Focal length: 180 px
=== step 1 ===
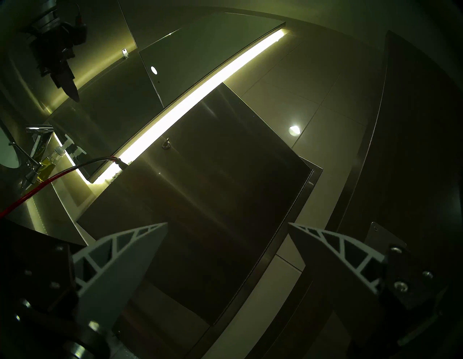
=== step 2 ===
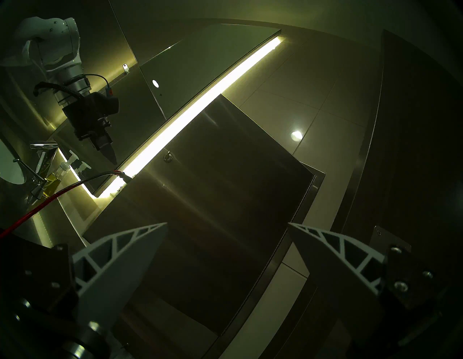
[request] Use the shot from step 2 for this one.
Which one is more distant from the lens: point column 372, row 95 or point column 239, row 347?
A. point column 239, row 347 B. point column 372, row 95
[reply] B. point column 372, row 95
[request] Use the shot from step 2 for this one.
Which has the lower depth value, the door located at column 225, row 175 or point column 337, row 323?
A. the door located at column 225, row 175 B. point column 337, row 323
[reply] B. point column 337, row 323
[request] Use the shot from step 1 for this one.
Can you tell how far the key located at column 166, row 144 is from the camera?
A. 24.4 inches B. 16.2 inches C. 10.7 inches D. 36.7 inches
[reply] B. 16.2 inches
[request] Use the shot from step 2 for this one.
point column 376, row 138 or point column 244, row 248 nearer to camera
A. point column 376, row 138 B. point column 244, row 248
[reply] A. point column 376, row 138
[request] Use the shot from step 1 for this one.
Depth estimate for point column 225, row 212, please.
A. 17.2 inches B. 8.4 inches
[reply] A. 17.2 inches
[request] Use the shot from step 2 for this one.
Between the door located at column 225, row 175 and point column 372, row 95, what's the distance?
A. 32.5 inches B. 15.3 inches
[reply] A. 32.5 inches
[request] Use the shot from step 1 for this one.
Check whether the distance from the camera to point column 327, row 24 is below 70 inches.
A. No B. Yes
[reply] B. Yes
